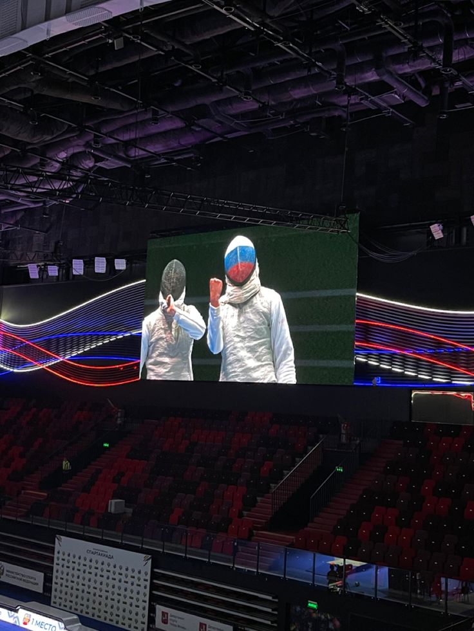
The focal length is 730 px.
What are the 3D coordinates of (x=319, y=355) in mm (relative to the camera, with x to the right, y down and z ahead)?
(2270, 1095, 20156)

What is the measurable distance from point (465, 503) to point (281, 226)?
872cm

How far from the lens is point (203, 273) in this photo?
22953 mm

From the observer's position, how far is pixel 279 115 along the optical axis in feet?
64.7

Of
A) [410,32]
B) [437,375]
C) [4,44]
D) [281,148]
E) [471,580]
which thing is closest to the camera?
[4,44]

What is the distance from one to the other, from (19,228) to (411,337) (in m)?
16.9

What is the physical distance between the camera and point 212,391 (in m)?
23.8

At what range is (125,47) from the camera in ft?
54.4

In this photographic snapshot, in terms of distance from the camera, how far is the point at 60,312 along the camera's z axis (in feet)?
92.3

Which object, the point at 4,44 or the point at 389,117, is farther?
the point at 389,117

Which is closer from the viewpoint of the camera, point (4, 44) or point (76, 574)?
point (4, 44)

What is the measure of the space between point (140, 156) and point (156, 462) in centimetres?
971

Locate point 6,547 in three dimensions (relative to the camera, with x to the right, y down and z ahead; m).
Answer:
(-6.29, 6.33, 20.06)

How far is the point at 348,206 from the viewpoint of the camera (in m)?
20.6

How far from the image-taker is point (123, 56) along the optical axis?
16.7m

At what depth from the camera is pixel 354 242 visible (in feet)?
64.9

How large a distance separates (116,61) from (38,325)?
14.5m

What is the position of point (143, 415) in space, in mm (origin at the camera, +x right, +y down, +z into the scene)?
(-3154, 3405, 24906)

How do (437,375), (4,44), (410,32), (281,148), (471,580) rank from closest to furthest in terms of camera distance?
(4,44) → (471,580) → (410,32) → (437,375) → (281,148)

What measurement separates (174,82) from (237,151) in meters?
4.63

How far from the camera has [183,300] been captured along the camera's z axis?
23.2 metres

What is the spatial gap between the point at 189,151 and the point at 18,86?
7.72m

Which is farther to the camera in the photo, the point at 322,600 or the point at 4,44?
the point at 322,600
